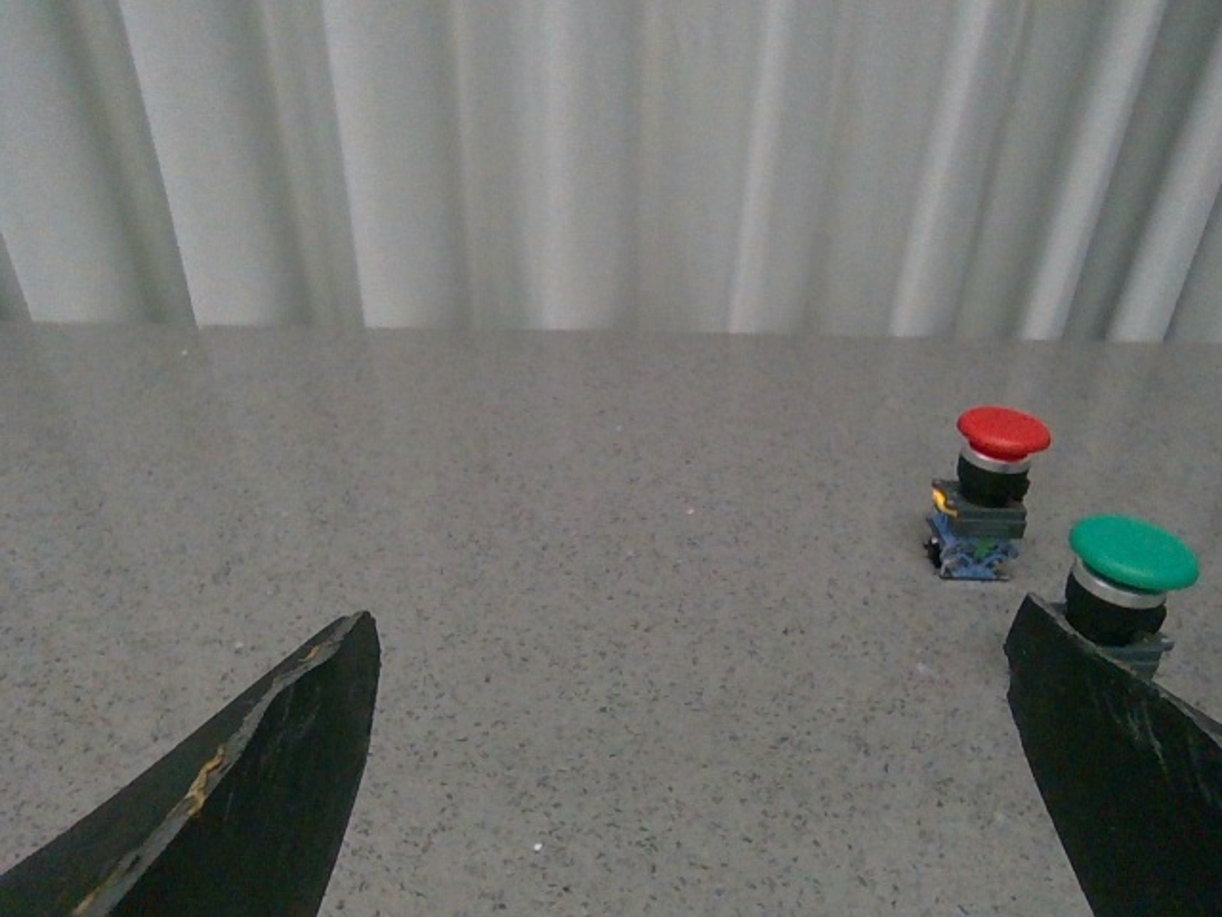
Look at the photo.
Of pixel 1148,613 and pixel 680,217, pixel 1148,613 is lower.
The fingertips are 6.0 inches off the table.
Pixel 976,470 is 2.2 inches above the table.
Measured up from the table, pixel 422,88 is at 7.6 inches.
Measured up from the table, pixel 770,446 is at 0.0 inches.
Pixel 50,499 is 0.0 inches above the table.
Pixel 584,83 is 7.8 inches above the table.
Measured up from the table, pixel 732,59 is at 8.5 inches.
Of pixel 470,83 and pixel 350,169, pixel 470,83 is higher.
